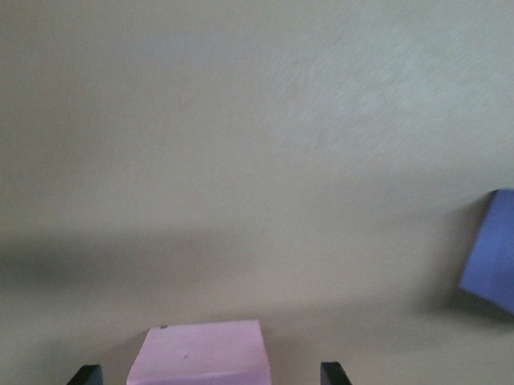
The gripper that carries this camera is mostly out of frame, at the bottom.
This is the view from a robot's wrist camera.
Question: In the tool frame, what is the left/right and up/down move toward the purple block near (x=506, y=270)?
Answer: 141mm right, 38mm up

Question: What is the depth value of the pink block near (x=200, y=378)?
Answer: roughly 154mm

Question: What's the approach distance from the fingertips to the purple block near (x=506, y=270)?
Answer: roughly 22mm

